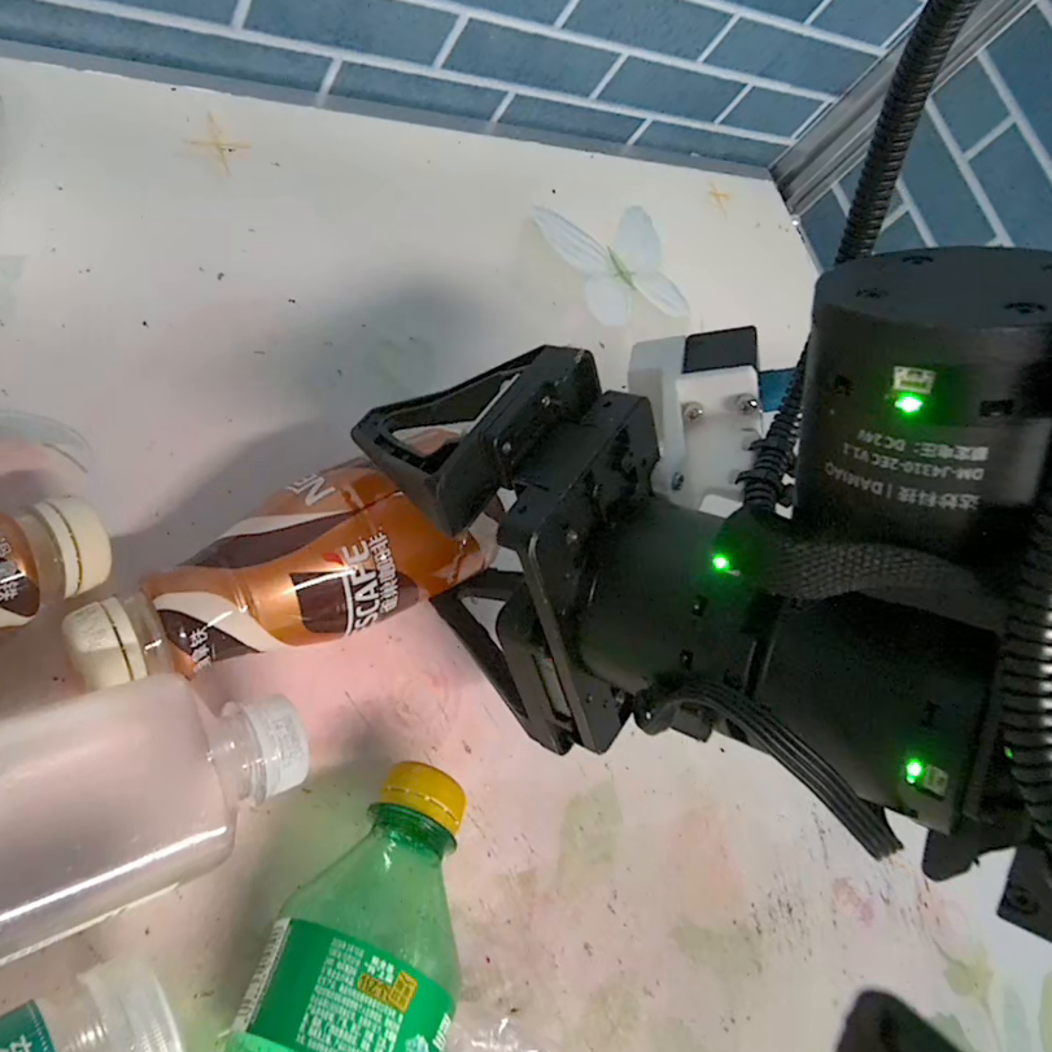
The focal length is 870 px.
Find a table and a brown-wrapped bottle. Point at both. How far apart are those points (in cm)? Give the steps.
Table: at (273, 260), depth ≈ 42.0 cm
Brown-wrapped bottle: at (297, 576), depth ≈ 30.3 cm
Gap across the image ≈ 13.9 cm
Depth gap = 42.0 - 30.3 = 11.7 cm
Straight-line distance = √(gap across the image² + depth gap²) = √(13.9² + 11.7²) = 18.2 cm
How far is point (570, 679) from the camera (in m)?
0.272
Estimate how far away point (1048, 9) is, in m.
0.580
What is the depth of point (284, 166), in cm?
44.8
